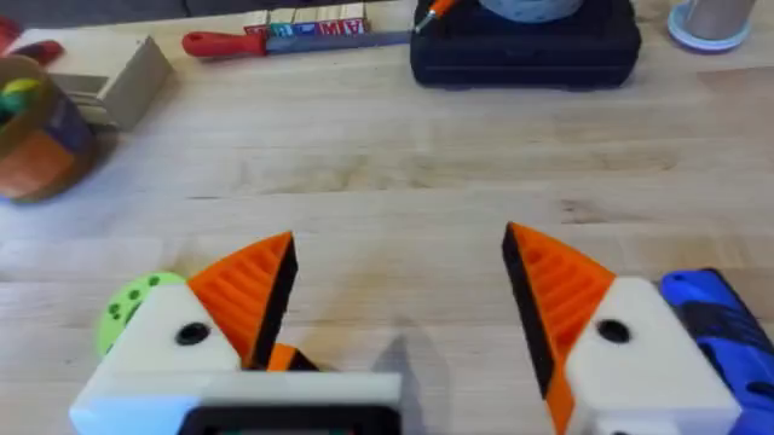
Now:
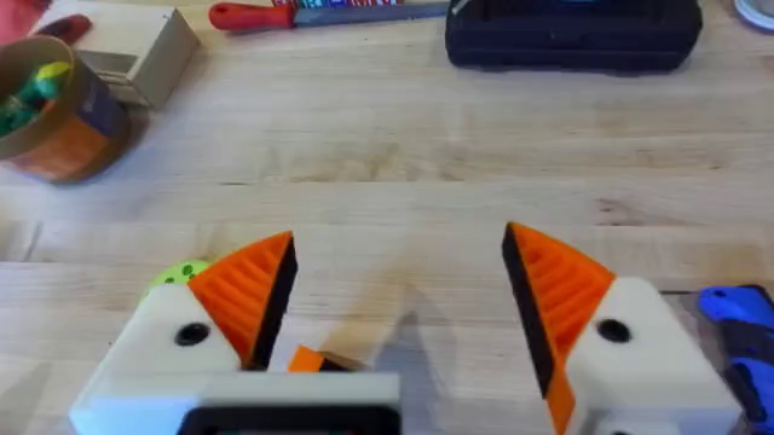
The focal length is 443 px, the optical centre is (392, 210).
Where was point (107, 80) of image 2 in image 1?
[76, 101]
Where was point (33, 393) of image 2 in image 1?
out of view
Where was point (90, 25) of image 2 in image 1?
[61, 51]
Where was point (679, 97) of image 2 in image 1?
[628, 108]
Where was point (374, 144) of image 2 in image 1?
[345, 157]
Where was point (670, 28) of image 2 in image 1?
[614, 44]
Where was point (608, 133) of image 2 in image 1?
[567, 141]
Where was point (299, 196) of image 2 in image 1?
[270, 207]
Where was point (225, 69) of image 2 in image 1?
[197, 92]
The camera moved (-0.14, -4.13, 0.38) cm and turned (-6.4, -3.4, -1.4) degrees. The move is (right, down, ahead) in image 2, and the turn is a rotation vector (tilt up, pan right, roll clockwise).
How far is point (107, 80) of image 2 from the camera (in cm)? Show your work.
In image 1: (76, 101)
Lens distortion: small
Without the rotation = (76, 101) rotated by (6.4, 3.4, 1.4) degrees = (107, 45)
Disparity in y = 45 − 80 = -35 px
Pixels from centre = 45 − 210 = -165 px
Depth = (focal length × move down − pixels from centre × move ahead) / disparity = (443 × (-4.13) − (-165) × 0.38) / (-35) = (-1829.59 − (-62.7)) / (-35) = -1766.89 / (-35) = 50.5 cm
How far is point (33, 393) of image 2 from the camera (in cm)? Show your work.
In image 1: out of view, so can't triangulate
Estimated depth ≈ 39.7 cm
